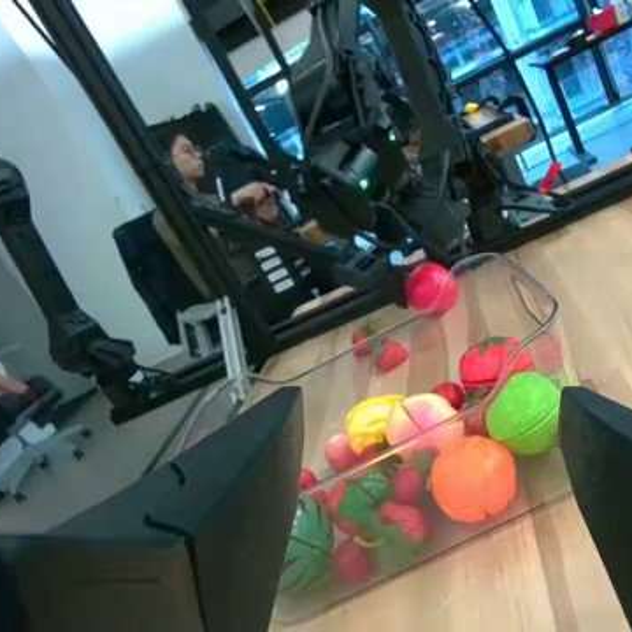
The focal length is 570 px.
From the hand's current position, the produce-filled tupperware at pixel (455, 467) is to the right.
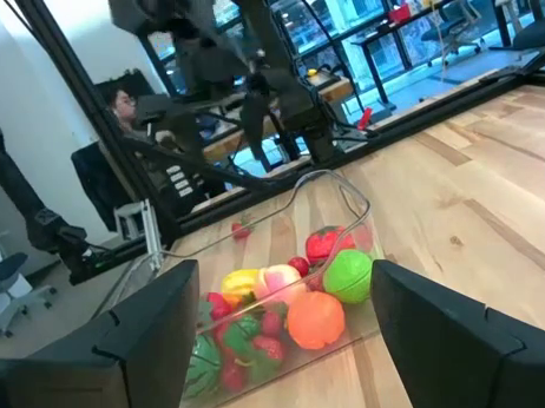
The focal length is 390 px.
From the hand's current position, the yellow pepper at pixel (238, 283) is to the left.
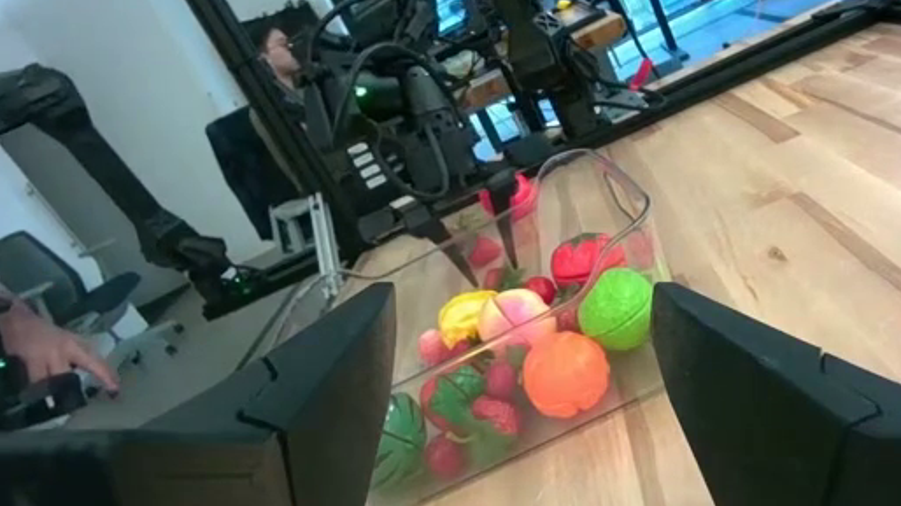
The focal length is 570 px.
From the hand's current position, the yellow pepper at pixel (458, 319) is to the left.
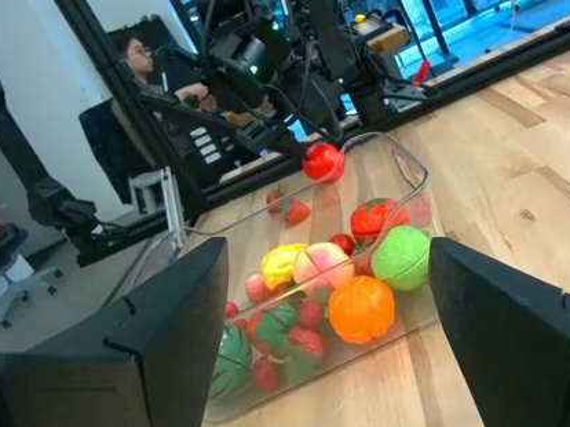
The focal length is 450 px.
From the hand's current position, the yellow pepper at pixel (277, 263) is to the left.
